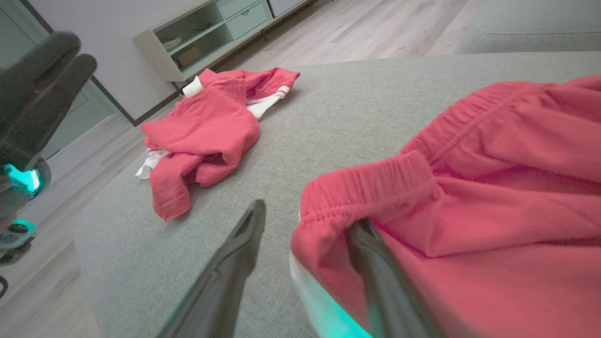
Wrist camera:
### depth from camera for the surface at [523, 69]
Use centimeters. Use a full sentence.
In camera coordinates, the surface at [523, 69] has a depth of 19.8 centimeters.

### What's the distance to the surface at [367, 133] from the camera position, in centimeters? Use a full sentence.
From where the picture was taken, the surface at [367, 133] is about 20.9 centimeters away.

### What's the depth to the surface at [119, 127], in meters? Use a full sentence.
The z-distance from the camera to the surface at [119, 127] is 2.035 meters.

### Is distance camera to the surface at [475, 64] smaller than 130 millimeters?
No

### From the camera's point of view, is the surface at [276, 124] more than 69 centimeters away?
No

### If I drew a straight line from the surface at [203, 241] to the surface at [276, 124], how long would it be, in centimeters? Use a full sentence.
The segment joining the surface at [203, 241] and the surface at [276, 124] has a length of 15.9 centimeters.

